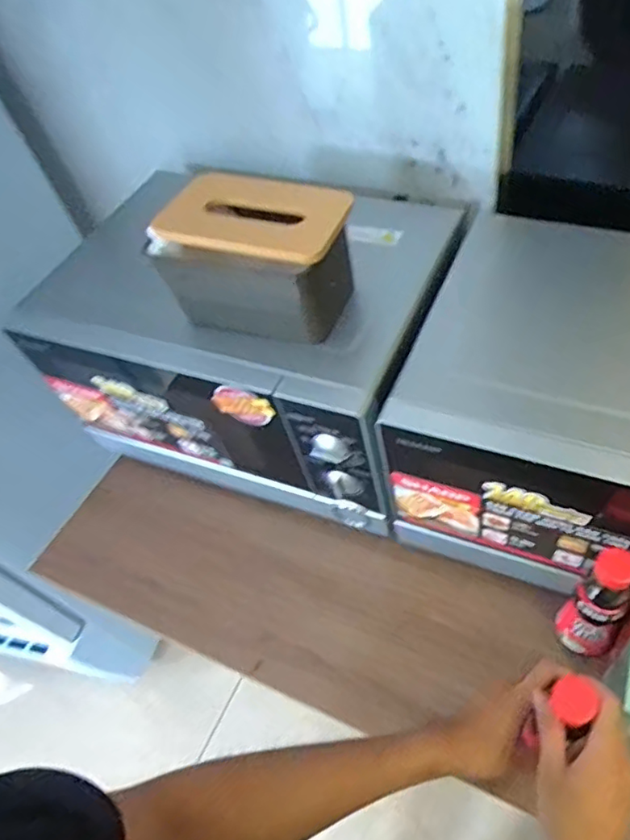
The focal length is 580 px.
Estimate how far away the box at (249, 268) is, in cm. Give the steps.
Edge pixels: (147, 255), (350, 255)
Actual span ≈ 20.6 cm
Apparent span = 350 − 147 = 203 px
Depth = focal length × actual span ÷ apparent span = 580 × 20.6 ÷ 203 = 58.9 cm
